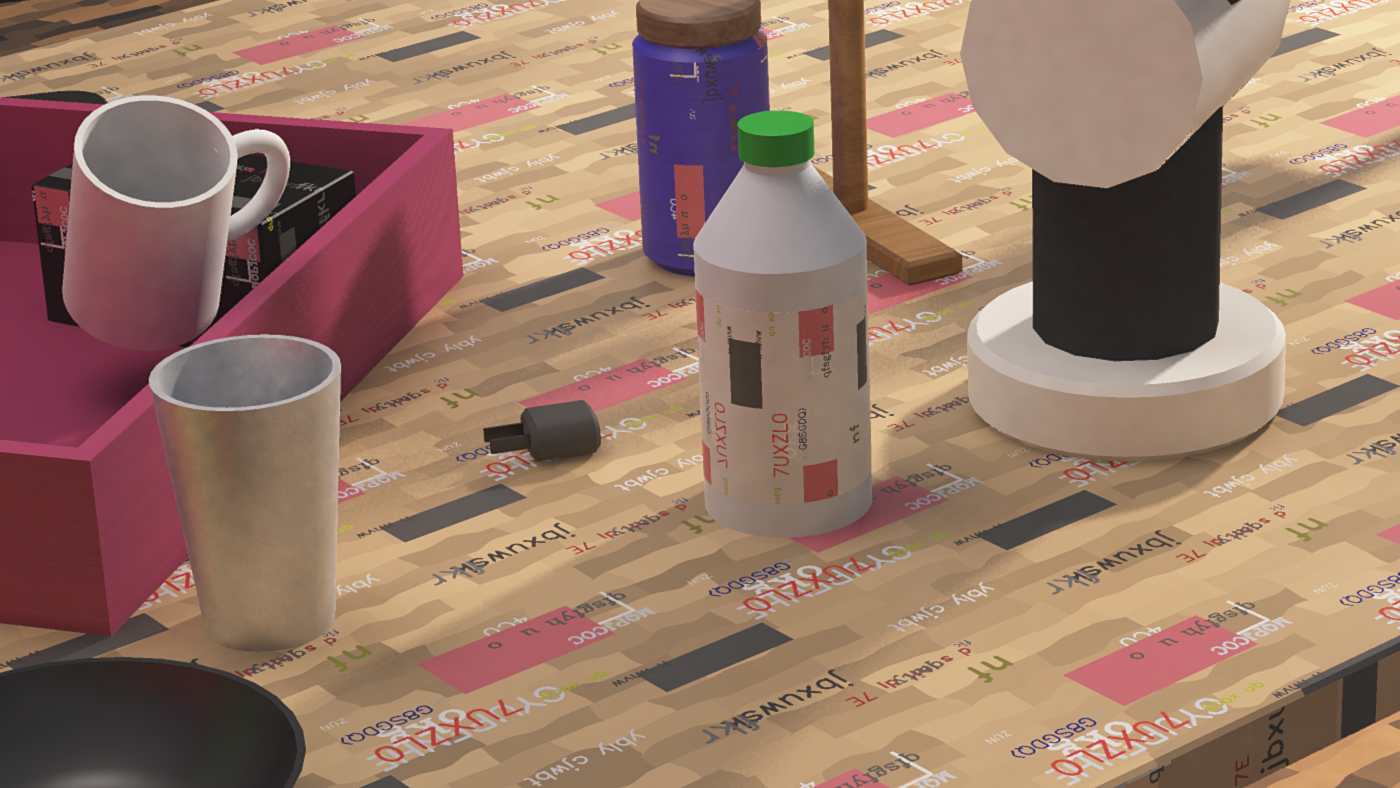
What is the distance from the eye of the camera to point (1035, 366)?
149.8 centimetres

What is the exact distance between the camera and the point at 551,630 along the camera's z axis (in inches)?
54.03

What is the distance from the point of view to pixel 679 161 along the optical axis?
5.483ft

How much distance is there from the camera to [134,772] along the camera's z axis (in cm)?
126.7

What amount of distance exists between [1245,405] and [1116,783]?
0.288m

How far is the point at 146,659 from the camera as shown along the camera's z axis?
1280mm

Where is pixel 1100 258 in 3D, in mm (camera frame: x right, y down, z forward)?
(167, -56, 1484)

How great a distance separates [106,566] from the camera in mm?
1374

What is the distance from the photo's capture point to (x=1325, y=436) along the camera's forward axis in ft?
4.940

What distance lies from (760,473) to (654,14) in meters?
0.310

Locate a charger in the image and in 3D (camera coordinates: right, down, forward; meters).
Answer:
(549, 432), at (-0.064, 0.016, 1.505)

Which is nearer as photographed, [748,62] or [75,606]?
[75,606]

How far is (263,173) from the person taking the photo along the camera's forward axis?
1645 mm

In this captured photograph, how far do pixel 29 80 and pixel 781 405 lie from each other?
0.747 meters

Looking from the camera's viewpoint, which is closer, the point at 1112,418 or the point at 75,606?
the point at 75,606

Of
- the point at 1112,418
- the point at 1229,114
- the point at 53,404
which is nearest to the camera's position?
the point at 1112,418

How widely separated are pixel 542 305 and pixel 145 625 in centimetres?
34.4

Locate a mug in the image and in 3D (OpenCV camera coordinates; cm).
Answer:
(155,247), at (-23.0, -6.2, 150.6)

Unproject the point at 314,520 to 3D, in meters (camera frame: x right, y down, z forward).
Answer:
(-0.146, 0.048, 1.350)
